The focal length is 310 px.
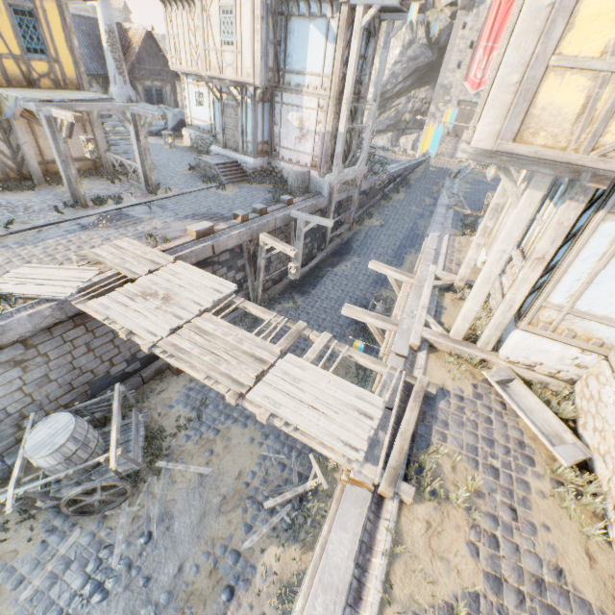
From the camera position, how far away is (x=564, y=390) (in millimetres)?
6031

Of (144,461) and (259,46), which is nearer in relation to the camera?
(144,461)

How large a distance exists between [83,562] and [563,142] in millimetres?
10619

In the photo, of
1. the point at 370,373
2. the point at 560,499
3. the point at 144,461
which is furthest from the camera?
the point at 370,373

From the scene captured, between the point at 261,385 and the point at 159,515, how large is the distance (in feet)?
13.6

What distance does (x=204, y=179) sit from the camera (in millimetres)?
14328

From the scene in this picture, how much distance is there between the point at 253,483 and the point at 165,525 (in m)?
1.94

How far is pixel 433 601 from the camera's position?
3496 mm

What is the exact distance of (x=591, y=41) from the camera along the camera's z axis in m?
3.55

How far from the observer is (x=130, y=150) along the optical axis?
14.9 metres

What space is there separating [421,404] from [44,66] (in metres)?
16.6

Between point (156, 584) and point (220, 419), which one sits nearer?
point (156, 584)

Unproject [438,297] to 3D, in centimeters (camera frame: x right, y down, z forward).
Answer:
(370, -28, 866)

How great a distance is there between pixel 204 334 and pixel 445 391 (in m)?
4.84

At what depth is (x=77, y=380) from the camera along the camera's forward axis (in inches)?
303

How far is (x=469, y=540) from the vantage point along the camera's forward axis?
13.1 feet

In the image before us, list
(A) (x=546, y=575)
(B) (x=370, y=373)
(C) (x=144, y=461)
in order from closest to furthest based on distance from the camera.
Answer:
1. (A) (x=546, y=575)
2. (C) (x=144, y=461)
3. (B) (x=370, y=373)

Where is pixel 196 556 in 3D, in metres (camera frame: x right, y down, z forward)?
(-2.22, 4.98, 6.14)

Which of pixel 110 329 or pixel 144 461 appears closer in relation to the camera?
pixel 144 461

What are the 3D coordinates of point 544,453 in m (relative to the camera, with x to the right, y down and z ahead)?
(3.95, 2.43, 5.13)

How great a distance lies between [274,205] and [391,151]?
18030mm

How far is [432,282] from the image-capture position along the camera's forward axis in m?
8.82

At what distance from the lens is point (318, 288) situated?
46.9ft
